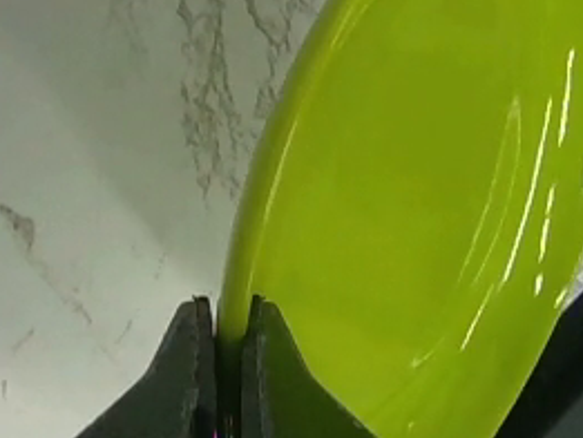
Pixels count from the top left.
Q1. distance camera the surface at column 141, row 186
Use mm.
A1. About 235 millimeters.

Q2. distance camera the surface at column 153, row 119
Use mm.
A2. About 232 millimeters.

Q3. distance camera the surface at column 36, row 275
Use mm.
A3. About 225 millimeters.

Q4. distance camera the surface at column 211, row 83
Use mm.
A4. About 238 millimeters.

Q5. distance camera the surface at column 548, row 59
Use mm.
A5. About 208 millimeters.

